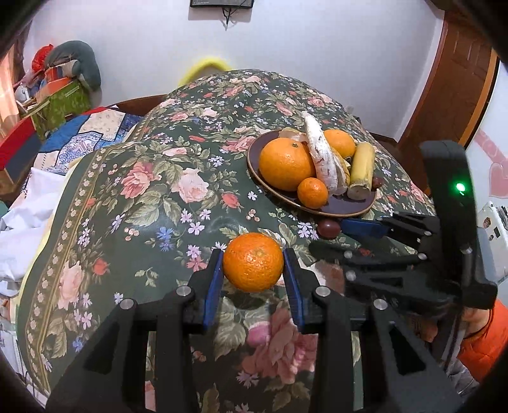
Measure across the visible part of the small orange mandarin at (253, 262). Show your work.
Physical size: about 3.5 cm
Endpoints: (253, 232), (253, 292)
Apparent size = 292 - 232 = 60 px
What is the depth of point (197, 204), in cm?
19.8
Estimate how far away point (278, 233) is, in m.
0.195
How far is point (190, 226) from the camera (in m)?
0.179
